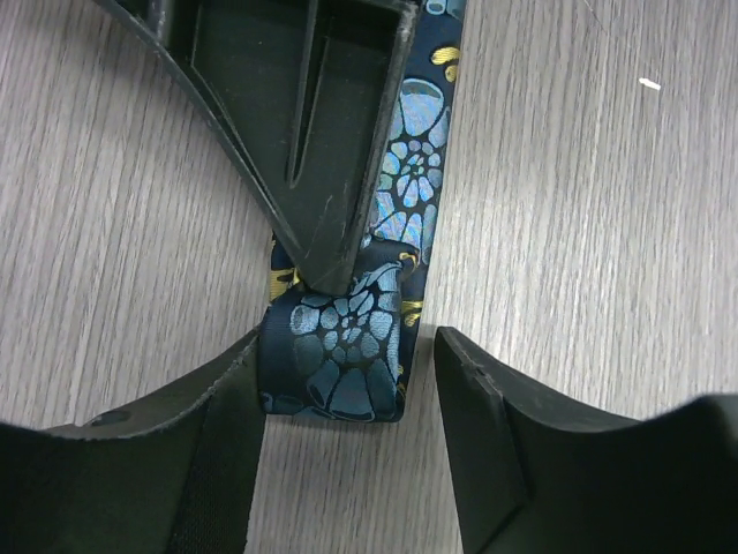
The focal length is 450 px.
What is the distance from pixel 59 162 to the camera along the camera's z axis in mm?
153

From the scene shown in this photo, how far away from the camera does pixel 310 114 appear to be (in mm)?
119

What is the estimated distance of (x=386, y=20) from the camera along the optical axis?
110 millimetres

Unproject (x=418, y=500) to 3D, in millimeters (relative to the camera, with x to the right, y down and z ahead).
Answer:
(16, 73, 150)

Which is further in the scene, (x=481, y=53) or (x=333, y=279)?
(x=481, y=53)

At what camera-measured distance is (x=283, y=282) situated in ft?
0.47

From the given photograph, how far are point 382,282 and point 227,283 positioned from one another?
5.8 cm

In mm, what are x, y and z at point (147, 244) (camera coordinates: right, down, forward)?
(-75, -12, 152)

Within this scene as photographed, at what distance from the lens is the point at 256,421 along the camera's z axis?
119 millimetres

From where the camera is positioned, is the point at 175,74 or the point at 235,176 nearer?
the point at 175,74

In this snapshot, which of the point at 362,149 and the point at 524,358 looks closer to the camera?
the point at 362,149

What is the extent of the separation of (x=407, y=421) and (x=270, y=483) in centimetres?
4.9

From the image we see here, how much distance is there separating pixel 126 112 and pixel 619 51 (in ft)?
0.61

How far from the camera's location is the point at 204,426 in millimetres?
80

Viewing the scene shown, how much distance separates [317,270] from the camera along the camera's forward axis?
124 mm

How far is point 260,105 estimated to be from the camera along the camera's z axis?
0.390ft

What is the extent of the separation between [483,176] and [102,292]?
5.42 inches

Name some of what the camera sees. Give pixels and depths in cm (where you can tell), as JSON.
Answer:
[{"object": "table", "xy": [600, 173], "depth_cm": 16.7}, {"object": "tie", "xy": [347, 359]}]
